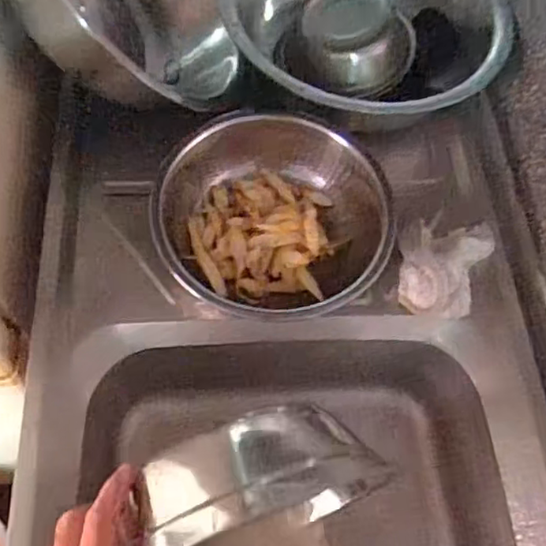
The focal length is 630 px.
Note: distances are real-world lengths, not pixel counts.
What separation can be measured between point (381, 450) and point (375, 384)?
0.273 feet

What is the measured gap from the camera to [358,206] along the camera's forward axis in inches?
27.87

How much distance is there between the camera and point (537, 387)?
62.5cm

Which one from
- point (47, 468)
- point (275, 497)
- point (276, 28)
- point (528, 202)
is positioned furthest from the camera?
point (276, 28)

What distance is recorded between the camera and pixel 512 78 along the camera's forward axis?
758 mm

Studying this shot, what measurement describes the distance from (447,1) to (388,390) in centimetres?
49.4

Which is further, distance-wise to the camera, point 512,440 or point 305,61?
point 305,61

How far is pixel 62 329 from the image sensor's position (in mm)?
621

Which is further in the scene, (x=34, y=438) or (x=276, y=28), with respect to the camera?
(x=276, y=28)

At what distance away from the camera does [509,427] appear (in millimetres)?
624

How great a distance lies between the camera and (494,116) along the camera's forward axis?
80.4cm

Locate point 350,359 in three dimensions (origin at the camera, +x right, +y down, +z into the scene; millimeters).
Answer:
(103, 115, 835)

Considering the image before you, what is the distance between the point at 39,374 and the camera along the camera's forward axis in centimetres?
59.2

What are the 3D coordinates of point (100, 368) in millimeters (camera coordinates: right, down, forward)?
(-174, 97, 628)

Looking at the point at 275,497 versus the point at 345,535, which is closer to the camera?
the point at 275,497

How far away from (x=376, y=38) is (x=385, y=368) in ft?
1.335

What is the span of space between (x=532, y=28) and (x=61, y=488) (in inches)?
27.09

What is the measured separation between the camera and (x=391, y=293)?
0.679 metres

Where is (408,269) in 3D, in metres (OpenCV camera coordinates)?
(0.144, -0.004, 0.671)

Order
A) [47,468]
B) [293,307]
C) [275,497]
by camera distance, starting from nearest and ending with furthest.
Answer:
1. [275,497]
2. [47,468]
3. [293,307]

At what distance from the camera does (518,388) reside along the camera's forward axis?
24.81 inches

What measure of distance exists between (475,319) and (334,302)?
0.565 feet

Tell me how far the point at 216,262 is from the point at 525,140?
38.3cm
